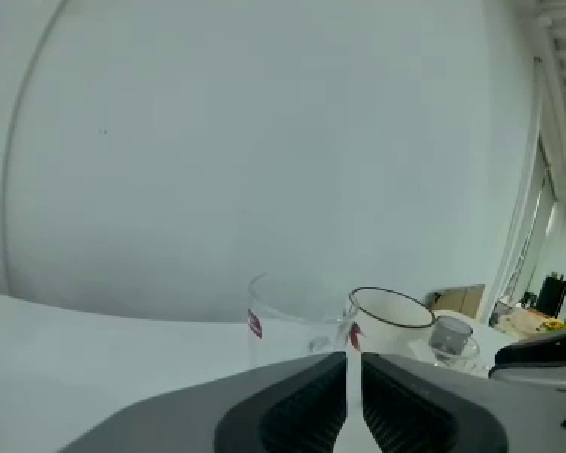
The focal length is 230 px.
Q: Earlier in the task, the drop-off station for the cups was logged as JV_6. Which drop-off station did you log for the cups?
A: Station JV_6
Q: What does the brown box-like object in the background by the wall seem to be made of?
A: It seems to be made of cardboard.
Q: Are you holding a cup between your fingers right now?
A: No, there is no cup held between your fingers.
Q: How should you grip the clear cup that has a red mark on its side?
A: Close your fingers gently around its sides and keep it upright, since it could crack or slip.
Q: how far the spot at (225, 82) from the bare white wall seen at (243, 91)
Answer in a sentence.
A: It's about 0.031 m.
